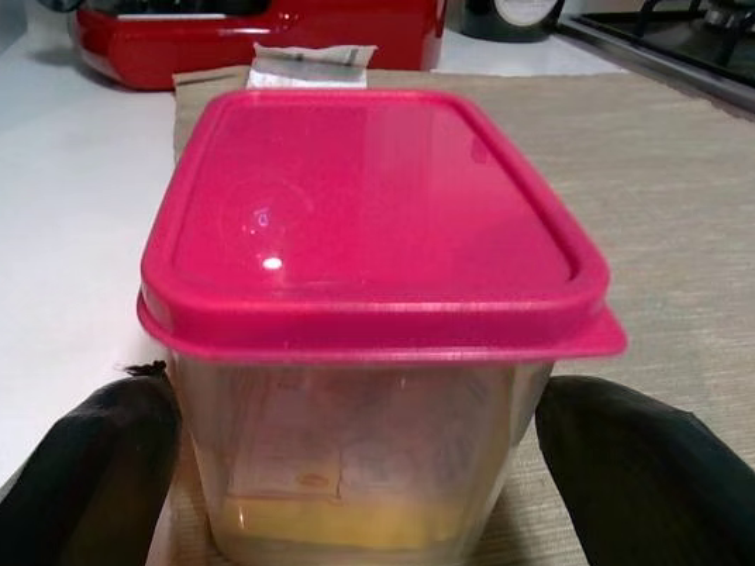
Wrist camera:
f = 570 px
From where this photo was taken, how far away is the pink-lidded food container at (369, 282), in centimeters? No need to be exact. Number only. 8
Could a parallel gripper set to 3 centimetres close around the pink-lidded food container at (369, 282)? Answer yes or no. No.
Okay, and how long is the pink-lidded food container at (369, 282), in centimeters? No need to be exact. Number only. 11
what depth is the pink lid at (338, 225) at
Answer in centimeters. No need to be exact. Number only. 9
